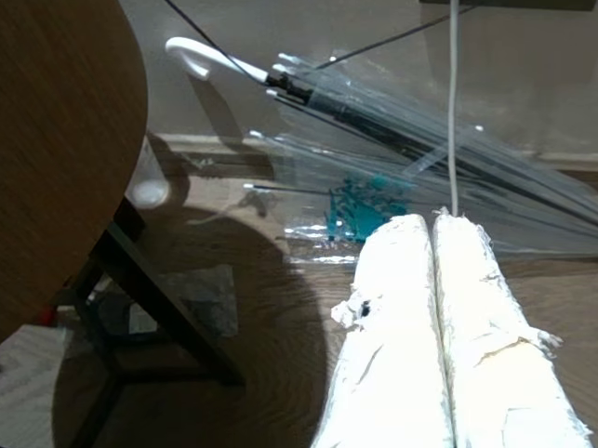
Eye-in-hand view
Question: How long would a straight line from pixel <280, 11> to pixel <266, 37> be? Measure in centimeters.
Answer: 4.1 centimeters.

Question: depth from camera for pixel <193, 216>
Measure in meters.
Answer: 0.878 meters.

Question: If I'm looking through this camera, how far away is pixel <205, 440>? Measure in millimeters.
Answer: 721 millimeters.

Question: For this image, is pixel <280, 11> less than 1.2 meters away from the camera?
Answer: Yes.

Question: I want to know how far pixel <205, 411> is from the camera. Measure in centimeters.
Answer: 73.7 centimeters.

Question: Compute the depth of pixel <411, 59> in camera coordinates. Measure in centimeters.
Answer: 68.1 centimeters.

